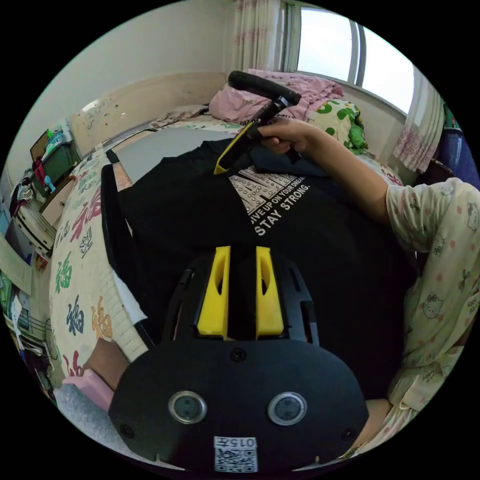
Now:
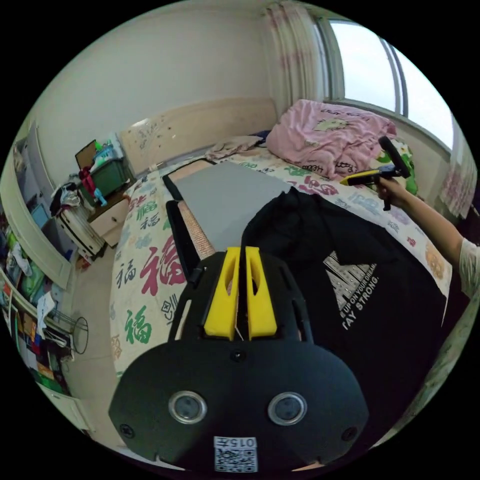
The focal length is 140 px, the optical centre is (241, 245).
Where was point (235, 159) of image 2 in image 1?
[177, 124]
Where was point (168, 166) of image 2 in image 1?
[113, 142]
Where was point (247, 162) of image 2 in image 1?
[187, 124]
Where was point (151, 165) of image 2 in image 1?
[97, 145]
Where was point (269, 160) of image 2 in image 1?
[210, 121]
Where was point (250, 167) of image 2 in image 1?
[188, 127]
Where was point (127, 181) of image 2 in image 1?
[74, 164]
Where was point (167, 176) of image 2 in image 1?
[110, 150]
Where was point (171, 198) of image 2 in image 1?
[109, 163]
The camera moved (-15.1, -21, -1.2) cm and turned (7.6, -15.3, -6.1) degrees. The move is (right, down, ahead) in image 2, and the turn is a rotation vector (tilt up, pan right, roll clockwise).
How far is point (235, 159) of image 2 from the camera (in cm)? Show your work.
Same point in image 1: (177, 124)
Lens distortion: too large to triangulate
Depth: about 124.1 cm
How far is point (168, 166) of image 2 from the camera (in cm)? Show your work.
Same point in image 1: (113, 142)
Lens distortion: too large to triangulate
Depth: about 151.3 cm
